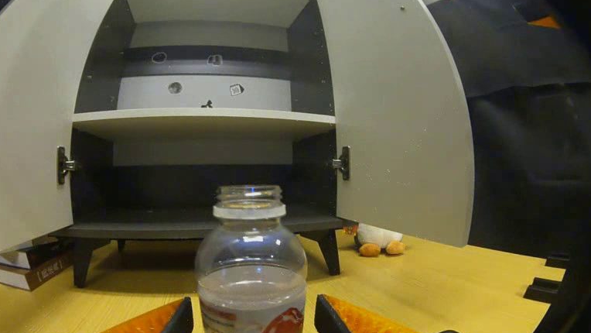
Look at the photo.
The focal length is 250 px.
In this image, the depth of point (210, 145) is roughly 0.558 metres.
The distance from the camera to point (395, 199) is 0.300 metres.
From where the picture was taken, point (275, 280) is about 0.107 metres away.
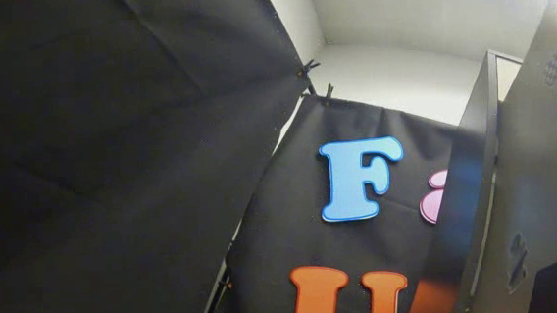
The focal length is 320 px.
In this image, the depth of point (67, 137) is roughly 0.450 metres.
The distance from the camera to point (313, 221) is 0.829 metres.
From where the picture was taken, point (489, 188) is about 0.294 metres away.
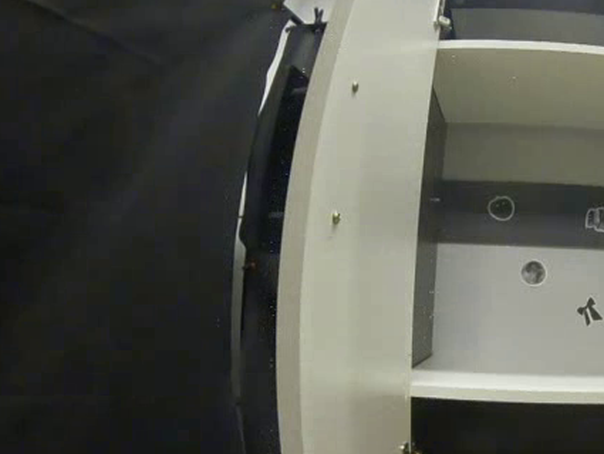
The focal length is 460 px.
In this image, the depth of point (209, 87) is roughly 1.011 metres.
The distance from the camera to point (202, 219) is 0.969 metres.
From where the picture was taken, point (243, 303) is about 1.020 metres away.
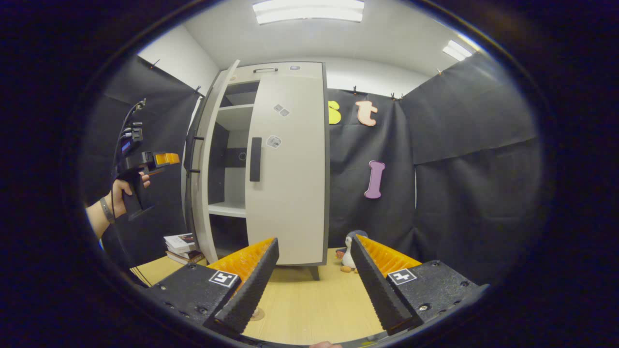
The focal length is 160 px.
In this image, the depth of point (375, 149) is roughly 1.045 metres.
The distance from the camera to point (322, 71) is 0.526 metres.
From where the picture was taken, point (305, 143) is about 0.491 metres away.
